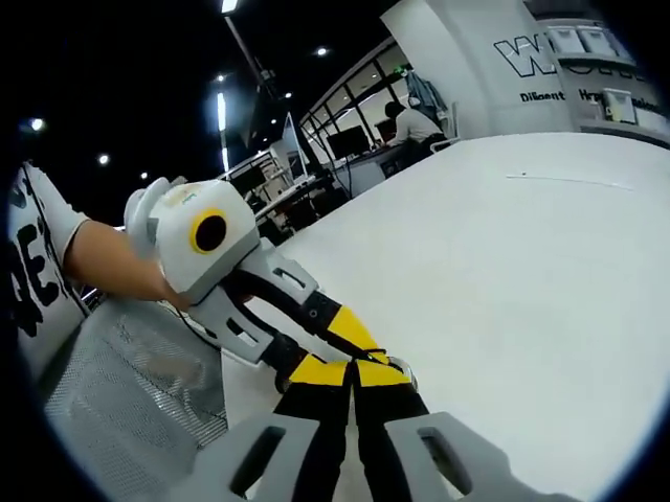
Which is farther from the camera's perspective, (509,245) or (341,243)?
(341,243)

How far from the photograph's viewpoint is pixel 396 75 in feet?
8.169

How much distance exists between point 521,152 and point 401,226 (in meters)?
0.457

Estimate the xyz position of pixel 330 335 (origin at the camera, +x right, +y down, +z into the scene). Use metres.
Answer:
(-0.009, 0.051, 0.137)

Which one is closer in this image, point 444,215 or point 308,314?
point 308,314

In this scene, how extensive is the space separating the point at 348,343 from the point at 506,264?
0.165m

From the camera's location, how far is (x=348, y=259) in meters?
0.343

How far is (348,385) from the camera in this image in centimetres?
8.4

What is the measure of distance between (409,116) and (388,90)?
1.833m

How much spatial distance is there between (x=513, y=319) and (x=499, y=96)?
6.786 feet

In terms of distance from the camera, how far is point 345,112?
3642mm

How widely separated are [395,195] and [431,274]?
14.02 inches

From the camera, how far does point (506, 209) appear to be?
0.246 m

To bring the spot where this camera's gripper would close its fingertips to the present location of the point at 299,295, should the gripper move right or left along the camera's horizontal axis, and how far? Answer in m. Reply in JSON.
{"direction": "left", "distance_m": 0.035}

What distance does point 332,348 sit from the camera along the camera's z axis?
195mm

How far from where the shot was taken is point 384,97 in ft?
9.527

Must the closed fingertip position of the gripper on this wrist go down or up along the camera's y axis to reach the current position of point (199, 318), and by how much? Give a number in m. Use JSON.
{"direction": "up", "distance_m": 0.019}

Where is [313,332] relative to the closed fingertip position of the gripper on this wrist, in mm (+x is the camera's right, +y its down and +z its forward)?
(-25, -10, 19)

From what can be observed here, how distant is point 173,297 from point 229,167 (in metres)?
5.143

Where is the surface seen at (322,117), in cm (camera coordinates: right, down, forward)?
(-47.2, -298.9, 408.4)

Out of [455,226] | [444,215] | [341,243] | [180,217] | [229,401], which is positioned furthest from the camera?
[341,243]

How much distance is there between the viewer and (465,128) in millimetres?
1564

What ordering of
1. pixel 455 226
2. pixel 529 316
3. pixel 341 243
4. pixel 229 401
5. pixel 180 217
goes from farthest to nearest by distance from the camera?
1. pixel 341 243
2. pixel 455 226
3. pixel 229 401
4. pixel 529 316
5. pixel 180 217

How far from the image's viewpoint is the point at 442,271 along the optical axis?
8.46 inches

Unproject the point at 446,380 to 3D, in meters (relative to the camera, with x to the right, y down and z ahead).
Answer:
(0.067, 0.081, 0.118)

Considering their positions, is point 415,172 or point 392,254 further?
point 415,172

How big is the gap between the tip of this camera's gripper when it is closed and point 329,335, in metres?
0.021
